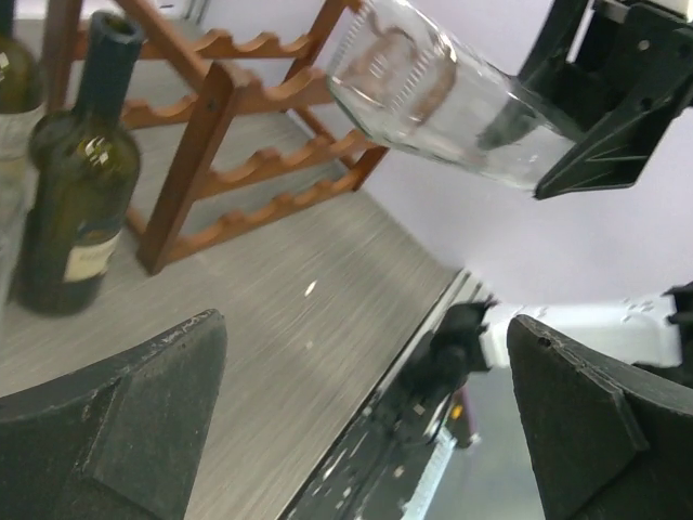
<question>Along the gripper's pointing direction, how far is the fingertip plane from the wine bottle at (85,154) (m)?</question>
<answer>The axial distance from the jaws to the wine bottle at (85,154) is 0.185 m.</answer>
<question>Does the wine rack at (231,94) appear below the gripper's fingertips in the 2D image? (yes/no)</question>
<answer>No.</answer>
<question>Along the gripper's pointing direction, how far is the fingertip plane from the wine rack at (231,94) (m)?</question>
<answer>The axial distance from the jaws to the wine rack at (231,94) is 0.255 m.</answer>
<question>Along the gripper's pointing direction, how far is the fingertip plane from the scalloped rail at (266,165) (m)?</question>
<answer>The axial distance from the jaws to the scalloped rail at (266,165) is 0.338 m.</answer>
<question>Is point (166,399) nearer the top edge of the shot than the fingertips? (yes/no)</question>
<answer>No.</answer>
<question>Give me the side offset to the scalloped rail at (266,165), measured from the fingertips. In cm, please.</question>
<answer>The TCP must translate sideways to align with the scalloped rail at (266,165), by 11.6 cm to the left.</answer>
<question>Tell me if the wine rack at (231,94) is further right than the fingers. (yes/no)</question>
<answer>No.</answer>
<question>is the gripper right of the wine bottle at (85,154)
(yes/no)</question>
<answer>Yes.</answer>
